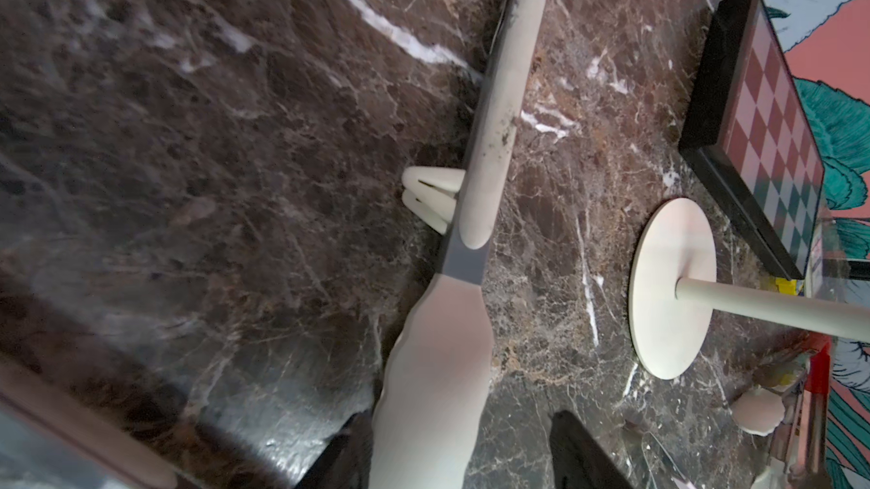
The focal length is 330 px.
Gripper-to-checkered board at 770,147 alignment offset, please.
29 centimetres right / 2 centimetres up
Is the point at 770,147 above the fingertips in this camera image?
yes
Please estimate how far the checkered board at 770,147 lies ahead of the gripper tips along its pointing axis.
24 centimetres
